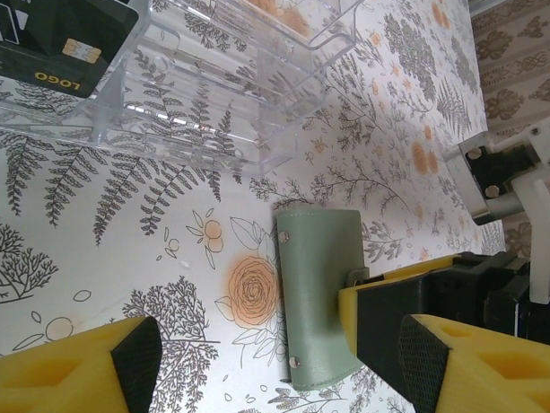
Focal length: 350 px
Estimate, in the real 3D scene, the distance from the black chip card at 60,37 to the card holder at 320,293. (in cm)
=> approx 17.7 cm
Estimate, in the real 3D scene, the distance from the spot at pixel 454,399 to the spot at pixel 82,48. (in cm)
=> approx 15.0 cm
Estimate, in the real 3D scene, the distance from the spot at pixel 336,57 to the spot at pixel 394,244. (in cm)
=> approx 17.8 cm
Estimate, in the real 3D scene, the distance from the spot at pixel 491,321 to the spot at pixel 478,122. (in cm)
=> approx 60.8 cm
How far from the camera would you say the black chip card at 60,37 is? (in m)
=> Around 0.116 m.
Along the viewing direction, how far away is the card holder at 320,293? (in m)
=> It's 0.212 m away.
